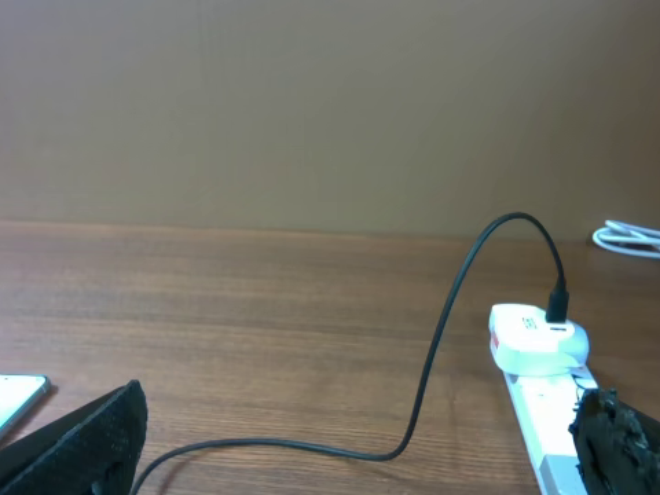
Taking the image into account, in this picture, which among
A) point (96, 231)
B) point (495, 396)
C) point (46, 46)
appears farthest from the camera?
point (96, 231)

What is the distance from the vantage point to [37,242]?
624 mm

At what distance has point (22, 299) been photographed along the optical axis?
0.494 metres

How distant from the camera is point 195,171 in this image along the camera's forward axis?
0.634m

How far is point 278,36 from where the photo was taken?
547 millimetres

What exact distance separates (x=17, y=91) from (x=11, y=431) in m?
0.474

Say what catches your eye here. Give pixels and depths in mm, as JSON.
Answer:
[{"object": "socket", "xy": [545, 404], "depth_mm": 305}]

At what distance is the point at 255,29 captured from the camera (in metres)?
0.546

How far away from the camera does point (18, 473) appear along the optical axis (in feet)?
0.209

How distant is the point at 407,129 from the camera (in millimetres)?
581

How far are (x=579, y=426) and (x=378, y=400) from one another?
0.887 feet

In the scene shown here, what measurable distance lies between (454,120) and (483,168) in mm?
78

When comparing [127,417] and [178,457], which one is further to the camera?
[178,457]

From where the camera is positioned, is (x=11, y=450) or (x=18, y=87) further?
(x=18, y=87)

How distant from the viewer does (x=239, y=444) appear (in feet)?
1.032

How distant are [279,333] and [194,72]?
1.177 ft

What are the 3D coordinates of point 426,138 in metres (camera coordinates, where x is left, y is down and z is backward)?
(-0.129, -0.145, -0.583)

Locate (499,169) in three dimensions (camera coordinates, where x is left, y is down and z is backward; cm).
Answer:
(-23.2, -10.6, -59.2)
